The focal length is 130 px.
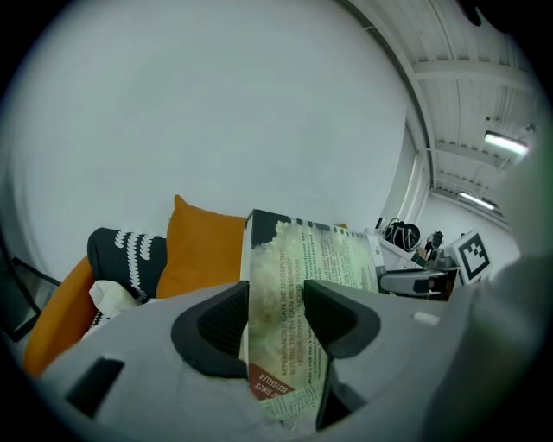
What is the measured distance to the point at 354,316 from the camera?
0.052 metres

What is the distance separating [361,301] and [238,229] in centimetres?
43.5

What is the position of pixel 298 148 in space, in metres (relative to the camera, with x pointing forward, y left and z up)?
(0.590, -0.111, 0.342)

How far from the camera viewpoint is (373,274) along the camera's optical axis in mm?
159

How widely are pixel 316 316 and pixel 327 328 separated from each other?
0.60 inches

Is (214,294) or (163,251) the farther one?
(163,251)

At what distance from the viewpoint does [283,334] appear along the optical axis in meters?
0.095

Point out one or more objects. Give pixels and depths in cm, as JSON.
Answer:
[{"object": "cover", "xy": [310, 258], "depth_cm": 12.7}]

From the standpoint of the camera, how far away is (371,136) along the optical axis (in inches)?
30.21

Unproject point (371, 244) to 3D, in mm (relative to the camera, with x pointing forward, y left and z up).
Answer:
(183, -155, -44)

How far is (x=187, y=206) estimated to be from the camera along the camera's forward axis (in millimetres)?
402

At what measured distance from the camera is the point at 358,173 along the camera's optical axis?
837mm

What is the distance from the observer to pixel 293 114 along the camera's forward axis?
0.518 metres

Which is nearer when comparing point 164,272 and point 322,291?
point 322,291

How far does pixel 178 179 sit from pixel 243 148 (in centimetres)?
29.1

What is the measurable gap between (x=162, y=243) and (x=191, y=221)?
22.9cm

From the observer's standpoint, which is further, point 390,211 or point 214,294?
point 390,211

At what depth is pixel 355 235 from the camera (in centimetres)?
16.7
